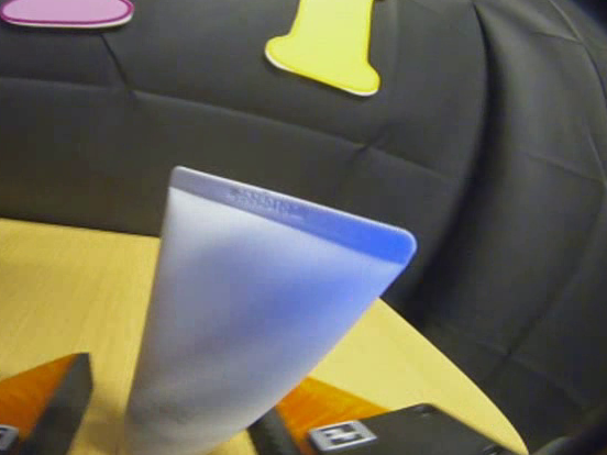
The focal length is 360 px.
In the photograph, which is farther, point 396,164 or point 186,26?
point 396,164

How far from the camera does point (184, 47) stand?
345mm

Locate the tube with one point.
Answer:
(253,310)

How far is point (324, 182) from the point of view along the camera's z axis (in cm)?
52.2

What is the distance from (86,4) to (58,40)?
0.060 metres

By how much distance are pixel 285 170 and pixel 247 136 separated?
3.09 inches

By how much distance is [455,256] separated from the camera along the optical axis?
0.677 metres

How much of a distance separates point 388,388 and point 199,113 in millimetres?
389

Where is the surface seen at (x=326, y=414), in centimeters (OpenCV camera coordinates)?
(1.4, 7.1, 10.5)

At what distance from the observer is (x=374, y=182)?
563 millimetres

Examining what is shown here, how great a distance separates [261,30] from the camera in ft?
1.240

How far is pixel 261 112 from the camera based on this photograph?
425 mm

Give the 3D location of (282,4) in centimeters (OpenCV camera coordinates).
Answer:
(0.7, -32.5, 37.7)

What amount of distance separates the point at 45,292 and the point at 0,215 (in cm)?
22.4

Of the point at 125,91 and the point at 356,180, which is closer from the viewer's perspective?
the point at 125,91

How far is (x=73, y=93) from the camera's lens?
30.8 cm

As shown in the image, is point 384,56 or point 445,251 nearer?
point 384,56

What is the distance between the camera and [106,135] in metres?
0.353
